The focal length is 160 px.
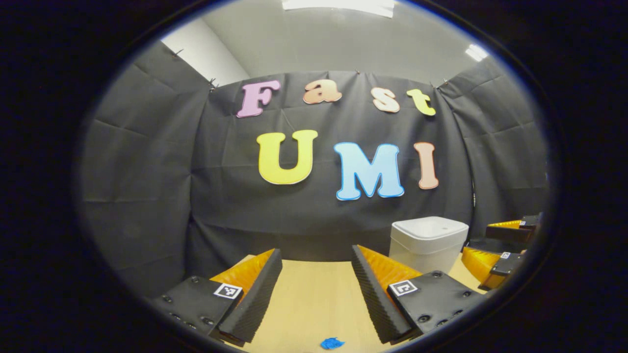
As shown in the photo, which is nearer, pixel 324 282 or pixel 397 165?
pixel 324 282

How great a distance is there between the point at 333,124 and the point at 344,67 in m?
1.373

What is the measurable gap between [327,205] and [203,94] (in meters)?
1.392

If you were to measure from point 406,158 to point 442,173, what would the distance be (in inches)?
14.79

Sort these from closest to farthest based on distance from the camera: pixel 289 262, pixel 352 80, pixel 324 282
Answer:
pixel 324 282, pixel 289 262, pixel 352 80

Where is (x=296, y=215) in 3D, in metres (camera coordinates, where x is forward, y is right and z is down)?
(0.849, -0.085, 0.217)

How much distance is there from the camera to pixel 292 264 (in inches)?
29.59

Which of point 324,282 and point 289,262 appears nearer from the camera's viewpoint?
point 324,282

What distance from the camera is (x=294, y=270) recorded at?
0.675 metres

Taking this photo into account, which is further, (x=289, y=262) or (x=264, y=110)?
(x=264, y=110)

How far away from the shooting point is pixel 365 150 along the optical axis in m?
0.884

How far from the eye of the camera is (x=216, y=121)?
90.1 centimetres

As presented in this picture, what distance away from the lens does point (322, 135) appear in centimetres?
88.9

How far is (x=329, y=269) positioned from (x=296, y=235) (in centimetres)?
29.1

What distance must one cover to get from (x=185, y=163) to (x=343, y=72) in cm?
138.6

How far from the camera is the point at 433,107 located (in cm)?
93.5

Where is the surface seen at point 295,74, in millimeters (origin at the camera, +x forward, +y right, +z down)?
(921, -126, -914)

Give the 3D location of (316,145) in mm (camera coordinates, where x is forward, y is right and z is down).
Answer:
(881, 25, -230)

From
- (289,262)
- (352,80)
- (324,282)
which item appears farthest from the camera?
(352,80)

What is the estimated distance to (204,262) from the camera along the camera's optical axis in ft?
2.722

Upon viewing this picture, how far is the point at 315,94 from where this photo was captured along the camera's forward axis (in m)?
0.909

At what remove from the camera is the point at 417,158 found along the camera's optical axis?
87.8 cm

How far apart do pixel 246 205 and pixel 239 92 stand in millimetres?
941
